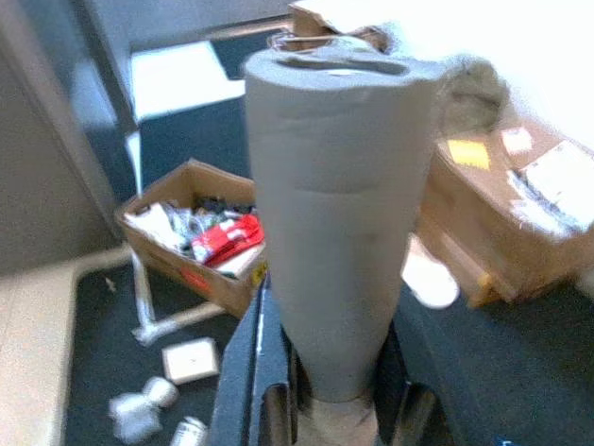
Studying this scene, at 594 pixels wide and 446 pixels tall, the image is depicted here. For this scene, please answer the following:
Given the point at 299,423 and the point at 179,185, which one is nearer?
the point at 299,423

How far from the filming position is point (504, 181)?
35.00 inches

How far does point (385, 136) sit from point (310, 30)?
4.778 ft

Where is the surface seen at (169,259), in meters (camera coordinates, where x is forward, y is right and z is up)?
(1.001, -0.333, -0.095)

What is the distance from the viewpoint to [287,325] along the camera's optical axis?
70 millimetres

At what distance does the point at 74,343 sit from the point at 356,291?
44.82 inches

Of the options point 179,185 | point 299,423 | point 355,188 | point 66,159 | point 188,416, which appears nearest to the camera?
point 355,188

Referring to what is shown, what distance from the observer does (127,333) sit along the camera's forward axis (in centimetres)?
99.8

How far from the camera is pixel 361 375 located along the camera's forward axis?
74mm

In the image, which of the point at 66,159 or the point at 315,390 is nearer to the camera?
the point at 315,390

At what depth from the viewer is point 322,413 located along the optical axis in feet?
0.26

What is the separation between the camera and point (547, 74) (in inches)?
36.84

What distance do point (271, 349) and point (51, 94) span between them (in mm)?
1061

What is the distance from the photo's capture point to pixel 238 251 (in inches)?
37.27

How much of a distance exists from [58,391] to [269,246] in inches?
42.58

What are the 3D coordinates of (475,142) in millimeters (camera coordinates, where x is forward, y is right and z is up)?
(959, 445, 201)

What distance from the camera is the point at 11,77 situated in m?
0.86

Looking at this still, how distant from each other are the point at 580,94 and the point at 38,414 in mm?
1428

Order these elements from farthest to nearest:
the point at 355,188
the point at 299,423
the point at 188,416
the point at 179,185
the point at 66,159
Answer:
the point at 179,185, the point at 66,159, the point at 188,416, the point at 299,423, the point at 355,188

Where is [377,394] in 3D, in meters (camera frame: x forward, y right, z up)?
(0.078, 0.016, -0.035)

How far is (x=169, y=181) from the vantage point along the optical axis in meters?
1.18

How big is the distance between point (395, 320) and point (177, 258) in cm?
94.5

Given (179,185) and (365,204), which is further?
(179,185)
